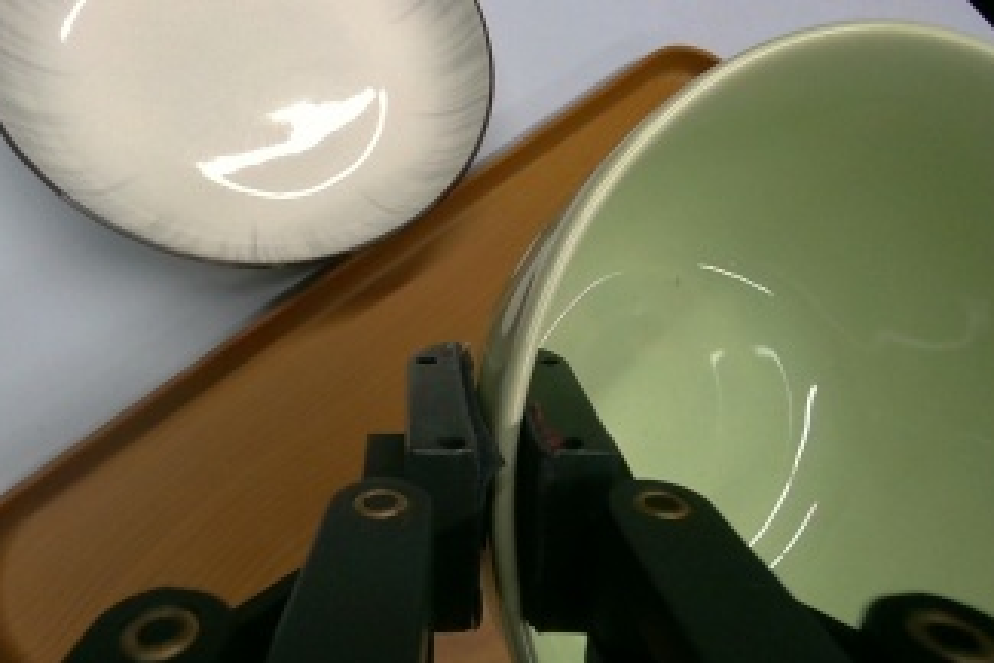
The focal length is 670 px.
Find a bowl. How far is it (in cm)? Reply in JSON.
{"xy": [787, 285], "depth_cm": 16.7}
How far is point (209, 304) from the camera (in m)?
0.239
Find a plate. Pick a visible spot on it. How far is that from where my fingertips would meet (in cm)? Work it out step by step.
Where the fingertips would meet: pixel (472, 411), depth: about 11.4 cm
Plate: pixel (255, 129), depth: about 25.3 cm
Ahead = object depth - fingertip depth = 25.3 - 11.4 = 13.9 cm
Right of the fingertips: about -7.1 cm
Down from the fingertips: about -9.8 cm
Total distance = sqrt(ahead^2 + right^2 + down^2) = sqrt(13.9^2 + (-7.1)^2 + (-9.8)^2) = 18.4 cm
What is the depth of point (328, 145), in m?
0.259
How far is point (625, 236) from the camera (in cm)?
15.2
